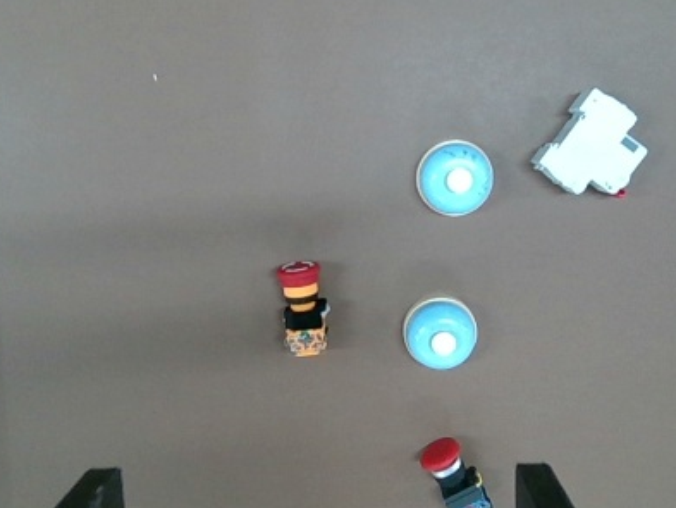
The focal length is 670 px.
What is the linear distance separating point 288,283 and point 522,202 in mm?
212

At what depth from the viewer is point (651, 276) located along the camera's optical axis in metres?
0.57

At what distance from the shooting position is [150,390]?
61.9cm

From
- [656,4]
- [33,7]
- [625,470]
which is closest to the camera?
[656,4]

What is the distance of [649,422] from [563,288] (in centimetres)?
14.9

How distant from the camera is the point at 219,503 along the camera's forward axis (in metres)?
0.63

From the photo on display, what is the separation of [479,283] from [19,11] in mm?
459

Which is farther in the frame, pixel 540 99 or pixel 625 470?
pixel 625 470

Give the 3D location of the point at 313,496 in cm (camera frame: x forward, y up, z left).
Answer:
(62.7, -22.6, 2.2)

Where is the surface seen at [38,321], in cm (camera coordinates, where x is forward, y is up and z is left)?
(61.5, -6.1, 27.2)

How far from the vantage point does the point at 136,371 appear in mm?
617

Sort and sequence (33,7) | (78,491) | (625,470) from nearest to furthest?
1. (78,491)
2. (33,7)
3. (625,470)

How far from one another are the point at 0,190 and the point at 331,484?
0.40 m

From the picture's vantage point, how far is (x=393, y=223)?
1.899 feet

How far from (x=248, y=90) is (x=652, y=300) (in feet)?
1.30

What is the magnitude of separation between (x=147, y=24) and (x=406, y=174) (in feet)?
0.83

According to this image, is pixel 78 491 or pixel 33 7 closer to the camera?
pixel 78 491

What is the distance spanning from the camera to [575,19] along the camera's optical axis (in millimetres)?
539

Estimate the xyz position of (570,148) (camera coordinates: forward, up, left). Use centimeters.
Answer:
(52.5, 8.4, -18.6)

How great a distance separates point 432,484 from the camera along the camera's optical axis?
2.026 ft

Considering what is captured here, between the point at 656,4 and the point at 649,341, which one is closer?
the point at 656,4

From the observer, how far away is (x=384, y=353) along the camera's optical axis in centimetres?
60.0

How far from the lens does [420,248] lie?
1.907ft
